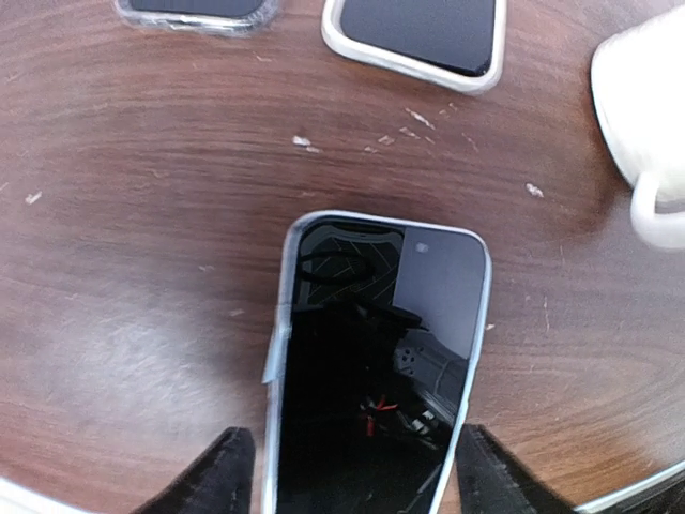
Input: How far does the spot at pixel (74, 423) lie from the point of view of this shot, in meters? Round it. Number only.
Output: 0.12
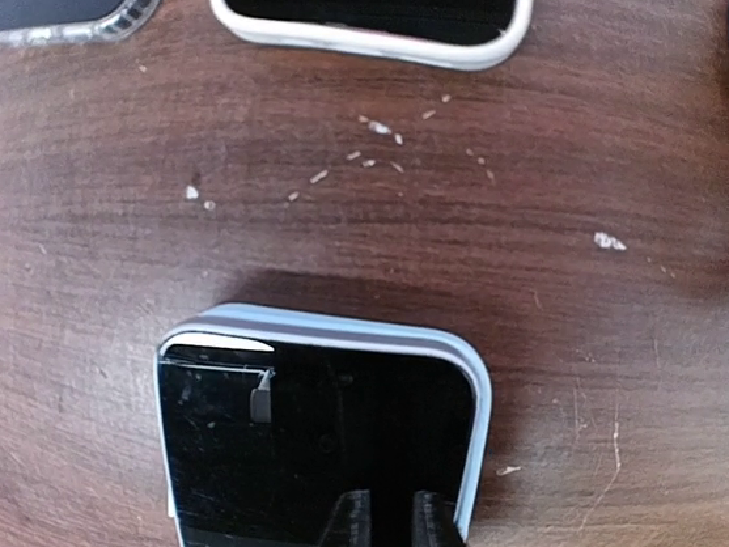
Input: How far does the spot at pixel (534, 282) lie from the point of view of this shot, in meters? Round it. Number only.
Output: 0.10
